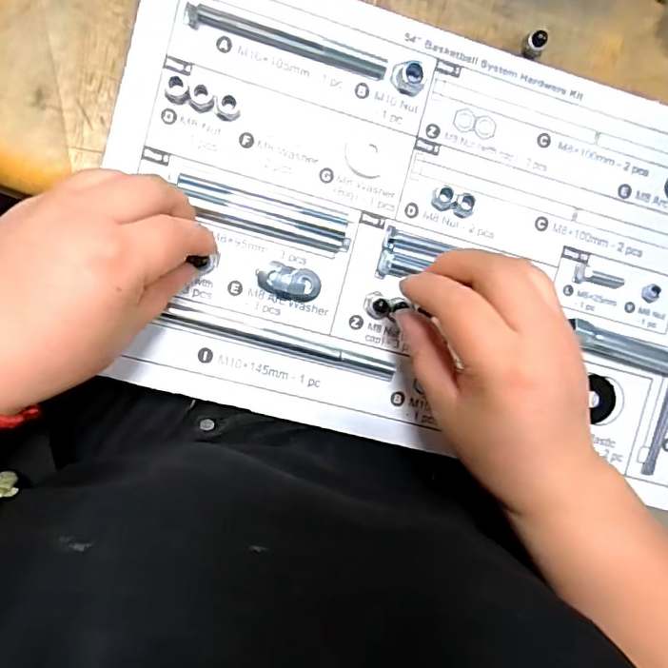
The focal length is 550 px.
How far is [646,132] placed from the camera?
33.8 centimetres

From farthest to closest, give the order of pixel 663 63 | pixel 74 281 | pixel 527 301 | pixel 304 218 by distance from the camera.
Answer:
1. pixel 663 63
2. pixel 304 218
3. pixel 527 301
4. pixel 74 281

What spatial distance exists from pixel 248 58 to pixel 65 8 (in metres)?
0.10

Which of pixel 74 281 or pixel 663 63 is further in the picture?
pixel 663 63

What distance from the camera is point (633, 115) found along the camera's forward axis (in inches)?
13.26

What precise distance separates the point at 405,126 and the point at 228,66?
105 millimetres

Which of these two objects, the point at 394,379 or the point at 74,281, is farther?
the point at 394,379

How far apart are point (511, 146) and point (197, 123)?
0.18 m

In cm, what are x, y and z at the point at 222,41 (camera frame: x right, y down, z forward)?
(-6.1, -16.0, 30.0)

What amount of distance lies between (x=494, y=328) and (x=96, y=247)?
169 millimetres

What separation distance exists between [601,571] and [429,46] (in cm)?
29.3

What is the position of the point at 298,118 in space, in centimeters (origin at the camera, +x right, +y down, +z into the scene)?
(-2.0, -12.2, 31.1)

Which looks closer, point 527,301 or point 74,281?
point 74,281

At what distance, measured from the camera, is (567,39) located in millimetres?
332

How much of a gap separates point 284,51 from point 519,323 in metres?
0.20

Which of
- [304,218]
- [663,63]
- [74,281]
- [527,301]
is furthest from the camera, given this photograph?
[663,63]

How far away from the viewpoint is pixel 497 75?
0.32 m

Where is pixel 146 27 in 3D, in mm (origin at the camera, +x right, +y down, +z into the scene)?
(-100, -164, 292)

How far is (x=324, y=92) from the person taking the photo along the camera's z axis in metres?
0.31

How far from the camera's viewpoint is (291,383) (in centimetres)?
32.2

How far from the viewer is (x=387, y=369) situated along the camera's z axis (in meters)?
0.33

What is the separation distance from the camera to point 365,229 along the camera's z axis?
32.1 cm

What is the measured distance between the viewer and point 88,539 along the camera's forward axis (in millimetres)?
180
